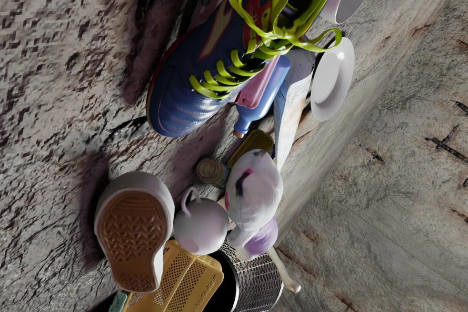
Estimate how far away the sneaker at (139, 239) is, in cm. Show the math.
Edges: (144, 171), (119, 287)
Actual size across the line of sight ≈ 14.7 cm
Size in the image = √((144 − 119)² + (287 − 171)²) = 119 px
Focal length ≈ 440 px
Depth = focal length × actual size / size in the image = 440 × 14.7 / 119 = 54.4 cm
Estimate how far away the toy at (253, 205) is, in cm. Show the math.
Edges: (259, 149), (245, 261)
Actual size across the line of sight ≈ 18.7 cm
Size in the image = √((259 − 245)² + (261 − 149)²) = 113 px
Depth = focal length × actual size / size in the image = 440 × 18.7 / 113 = 72.8 cm
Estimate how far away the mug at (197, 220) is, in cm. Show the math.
Edges: (178, 211), (223, 242)
Actual size across the line of sight ≈ 9.0 cm
Size in the image = √((223 − 178)² + (242 − 211)²) = 55 px
Depth = focal length × actual size / size in the image = 440 × 9.0 / 55 = 72.0 cm
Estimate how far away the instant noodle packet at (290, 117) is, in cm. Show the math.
Edges: (307, 50), (278, 170)
Actual size across the line of sight ≈ 20.8 cm
Size in the image = √((307 − 278)² + (170 − 50)²) = 123 px
Depth = focal length × actual size / size in the image = 440 × 20.8 / 123 = 74.4 cm
